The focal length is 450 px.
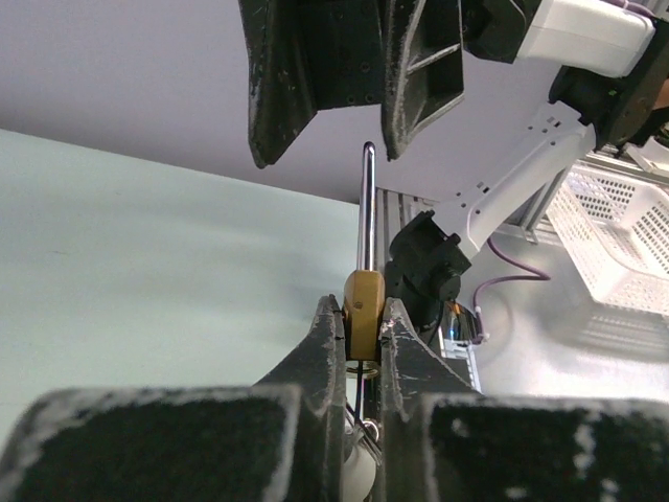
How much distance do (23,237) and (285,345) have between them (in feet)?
1.16

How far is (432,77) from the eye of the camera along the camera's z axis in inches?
7.85

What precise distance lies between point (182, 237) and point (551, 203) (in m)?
0.67

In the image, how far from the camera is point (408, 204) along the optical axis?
821mm

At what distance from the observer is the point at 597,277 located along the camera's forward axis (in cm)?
68.5

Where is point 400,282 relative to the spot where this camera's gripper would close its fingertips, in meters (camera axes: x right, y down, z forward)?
(0.069, 0.019, 0.387)

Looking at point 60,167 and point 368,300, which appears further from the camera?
point 60,167

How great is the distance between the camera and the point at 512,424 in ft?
0.10

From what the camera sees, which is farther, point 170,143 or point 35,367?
point 170,143

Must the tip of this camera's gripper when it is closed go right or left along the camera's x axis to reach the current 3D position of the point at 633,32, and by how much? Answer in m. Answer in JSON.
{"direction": "right", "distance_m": 0.260}

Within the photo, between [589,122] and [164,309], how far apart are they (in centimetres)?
51.5

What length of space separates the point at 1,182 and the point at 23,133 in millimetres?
201

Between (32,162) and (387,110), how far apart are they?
0.72 meters

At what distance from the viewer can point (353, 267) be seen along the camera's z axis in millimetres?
665

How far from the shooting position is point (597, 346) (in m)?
0.63

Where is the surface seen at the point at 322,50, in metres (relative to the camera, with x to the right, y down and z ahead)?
(-0.005, -0.097, 0.218)

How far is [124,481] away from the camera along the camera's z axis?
0.105 ft

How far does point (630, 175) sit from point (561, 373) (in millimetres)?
847

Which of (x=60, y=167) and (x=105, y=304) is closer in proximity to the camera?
(x=105, y=304)

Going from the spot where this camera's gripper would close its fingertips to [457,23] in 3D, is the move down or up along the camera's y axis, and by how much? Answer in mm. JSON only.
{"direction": "up", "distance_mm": 118}

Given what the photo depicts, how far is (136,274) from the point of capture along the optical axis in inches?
22.65

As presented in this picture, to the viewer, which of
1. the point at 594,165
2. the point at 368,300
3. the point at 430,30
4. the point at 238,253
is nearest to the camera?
the point at 368,300

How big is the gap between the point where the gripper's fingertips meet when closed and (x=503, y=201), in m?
0.38

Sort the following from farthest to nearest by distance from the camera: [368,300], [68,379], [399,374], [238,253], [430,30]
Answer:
[238,253], [68,379], [430,30], [368,300], [399,374]

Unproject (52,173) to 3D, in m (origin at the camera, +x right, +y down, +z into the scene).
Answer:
(-0.414, -0.115, 0.697)

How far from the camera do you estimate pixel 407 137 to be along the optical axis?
165mm

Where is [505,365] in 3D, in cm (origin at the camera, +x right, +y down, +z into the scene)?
(22.3, 15.0, 56.9)
